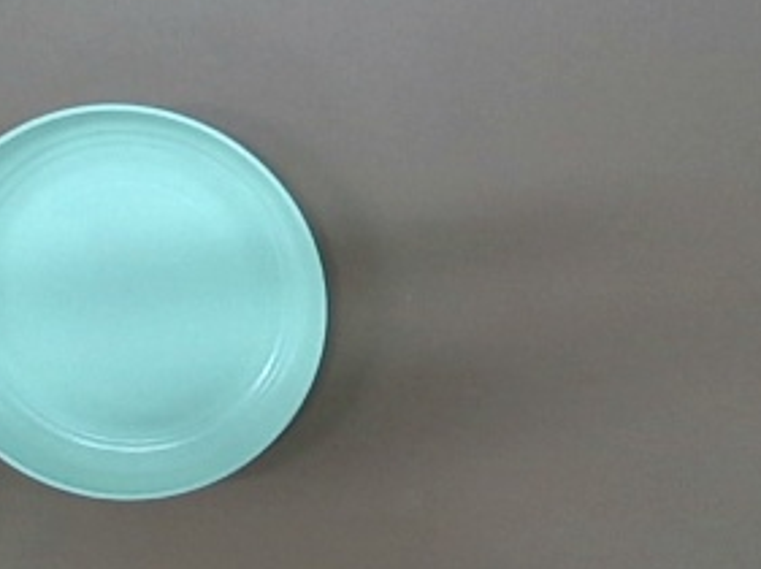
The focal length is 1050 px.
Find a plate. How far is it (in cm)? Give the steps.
Pixel: (120, 269)
Edge pixels: (121, 107), (121, 497)
Size in pixels = 497 - 107 = 390 px
Actual size ≈ 19.6 cm
Depth = focal length × actual size / size in pixels = 1050 × 19.6 / 390 = 52.8 cm
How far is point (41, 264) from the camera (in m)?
0.52
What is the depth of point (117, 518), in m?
0.56
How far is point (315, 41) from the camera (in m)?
0.51
